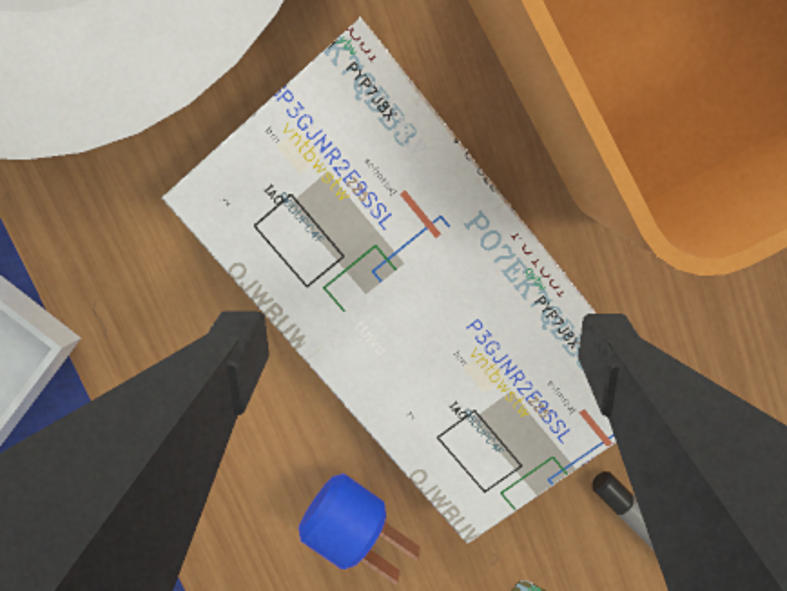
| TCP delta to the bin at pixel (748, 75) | 4.0 inches right / 1.6 inches up / 3.6 inches forward |
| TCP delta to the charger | 1.0 inches left / 4.1 inches down / 1.8 inches forward |
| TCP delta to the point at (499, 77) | 1.0 inches right / 1.5 inches up / 3.9 inches forward |
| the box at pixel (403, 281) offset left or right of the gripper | 0.3 inches left |
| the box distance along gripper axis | 2.5 inches |
